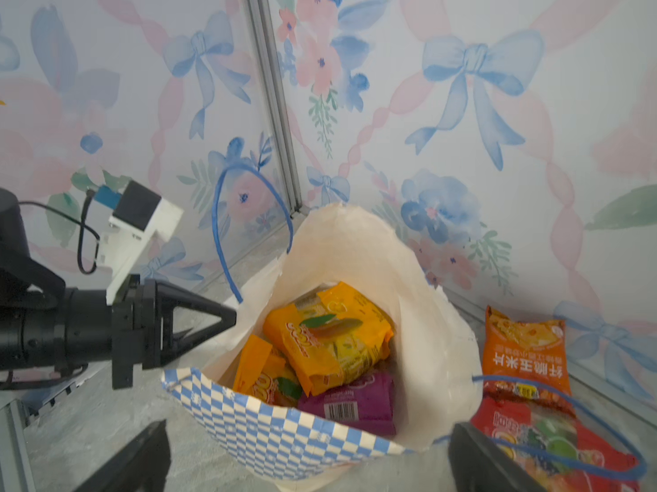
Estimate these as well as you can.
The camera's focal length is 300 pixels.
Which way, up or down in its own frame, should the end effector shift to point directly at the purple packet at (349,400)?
down
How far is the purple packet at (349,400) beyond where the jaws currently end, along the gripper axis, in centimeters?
23.6
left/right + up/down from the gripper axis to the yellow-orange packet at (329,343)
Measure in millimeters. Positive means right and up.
(18, -203)
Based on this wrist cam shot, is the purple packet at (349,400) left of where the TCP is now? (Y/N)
N
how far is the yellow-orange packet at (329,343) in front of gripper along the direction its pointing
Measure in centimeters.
28.7
